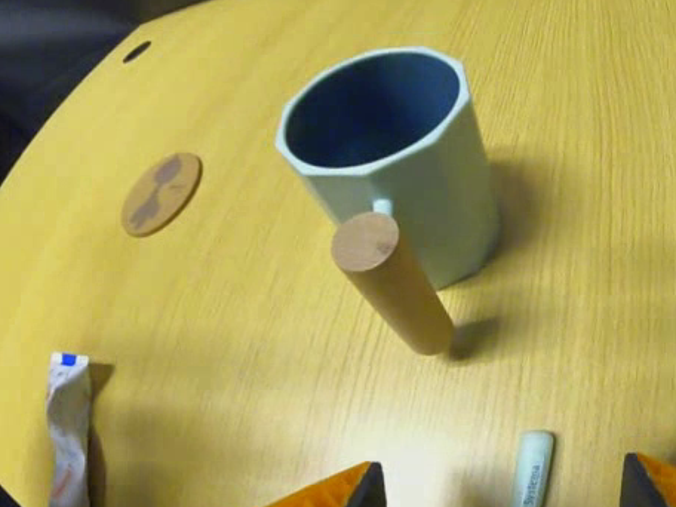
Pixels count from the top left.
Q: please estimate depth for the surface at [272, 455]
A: roughly 208 mm
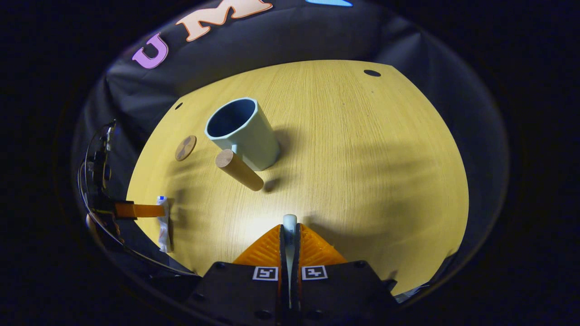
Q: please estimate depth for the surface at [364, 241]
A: roughly 136 mm
